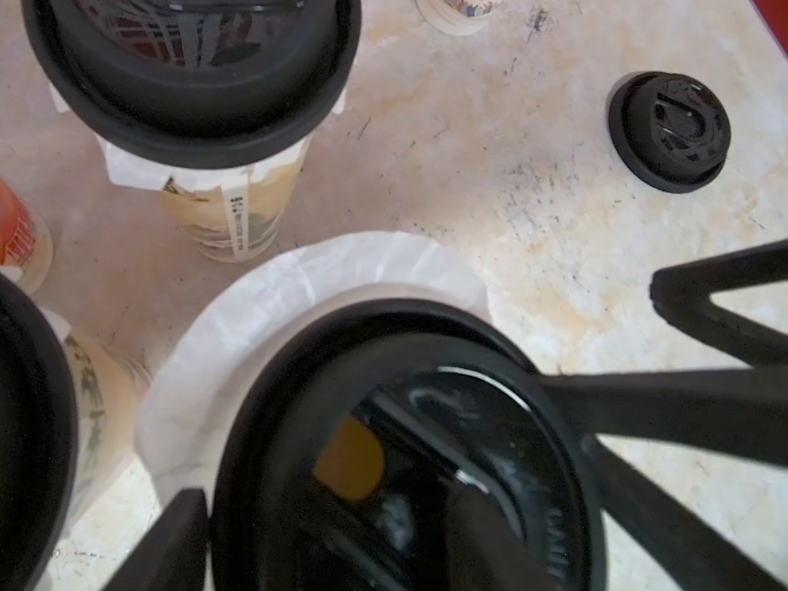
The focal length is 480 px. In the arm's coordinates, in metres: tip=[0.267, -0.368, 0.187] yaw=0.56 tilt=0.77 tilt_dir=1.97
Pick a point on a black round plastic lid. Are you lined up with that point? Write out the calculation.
Black round plastic lid: at (667, 116)
Where the gripper would land if it went straight down: (324, 511)
Offset right in the image ≈ 0.272 m
Offset up in the image ≈ 0.197 m
Image right, in the arm's axes = (cos(yaw), sin(yaw)) = (cos(0.56), sin(0.56)) = (0.847, 0.531)
Image up, in the arm's axes = (-sin(yaw), cos(yaw)) = (-0.531, 0.847)
Move = offset right * image right + offset up * image up = 0.272 * (0.847, 0.531) + 0.197 * (-0.531, 0.847) = (0.126, 0.311) m
New position = tip + move = (0.267, -0.368) + (0.126, 0.311) = (0.393, -0.057) m
Length of the move = sqrt(0.126^2 + 0.311^2) = 0.336 m
Lined up (within 0.02 m)? 0.336 >= 0.02, so no
